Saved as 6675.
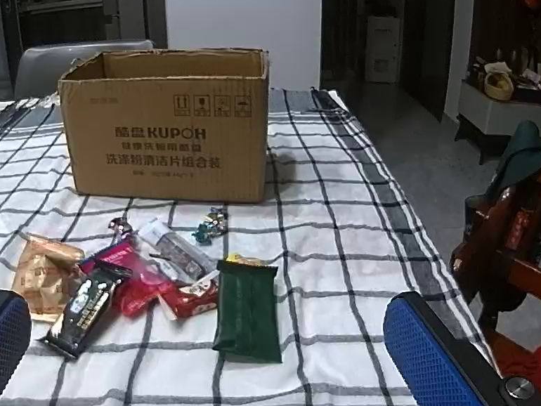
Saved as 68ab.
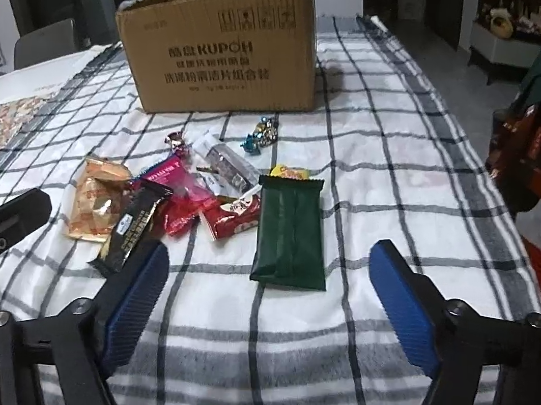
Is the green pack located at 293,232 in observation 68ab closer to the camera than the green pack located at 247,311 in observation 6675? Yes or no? Yes
